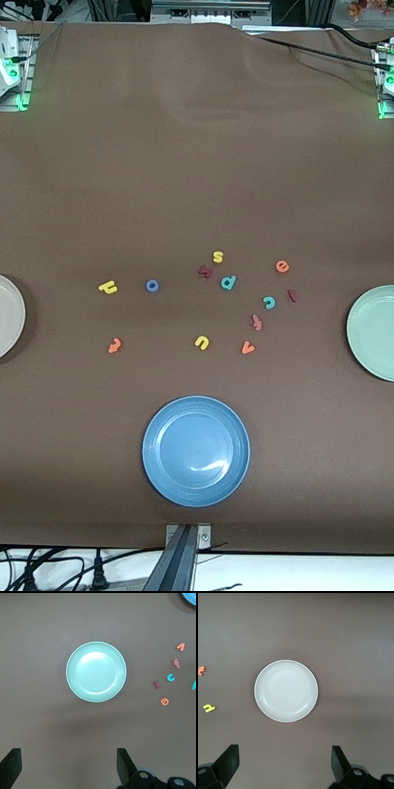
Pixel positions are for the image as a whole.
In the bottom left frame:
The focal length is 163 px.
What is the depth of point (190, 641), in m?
0.529
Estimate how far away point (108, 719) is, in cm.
57.6
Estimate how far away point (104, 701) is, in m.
0.567
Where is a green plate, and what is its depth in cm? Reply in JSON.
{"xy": [96, 671], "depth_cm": 54.6}
